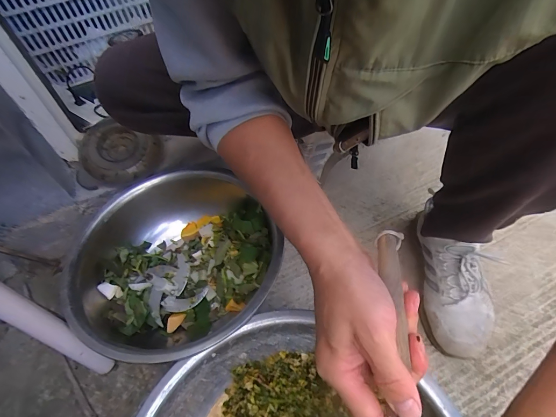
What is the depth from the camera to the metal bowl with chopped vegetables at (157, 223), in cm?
55.3
